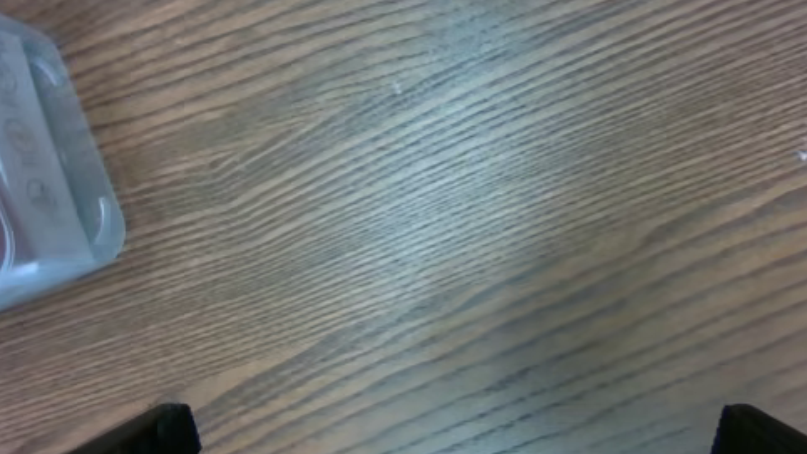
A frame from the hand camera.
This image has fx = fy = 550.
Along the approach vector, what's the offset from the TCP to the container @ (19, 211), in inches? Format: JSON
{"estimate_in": 4.3}
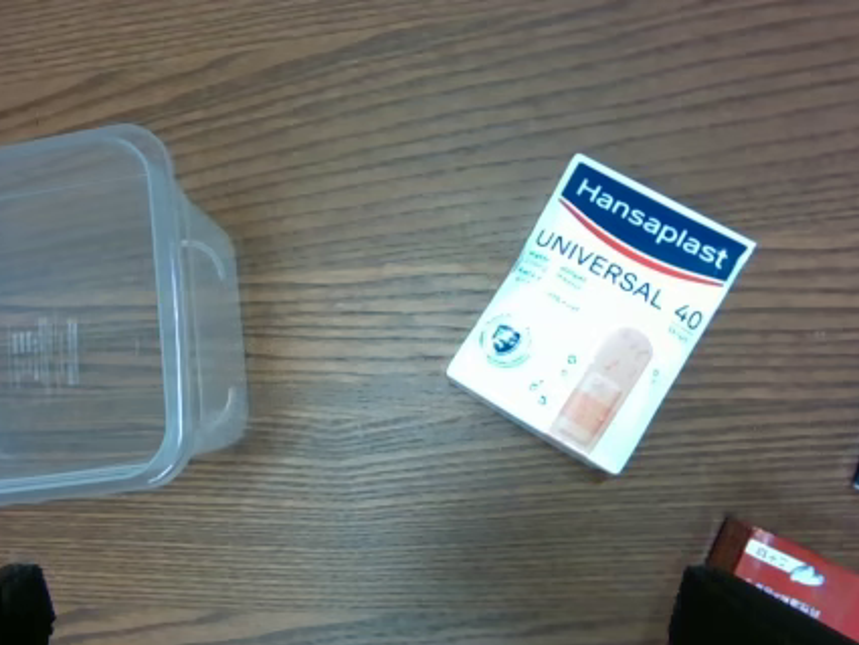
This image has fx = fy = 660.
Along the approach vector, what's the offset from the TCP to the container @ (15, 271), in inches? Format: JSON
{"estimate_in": 10.7}
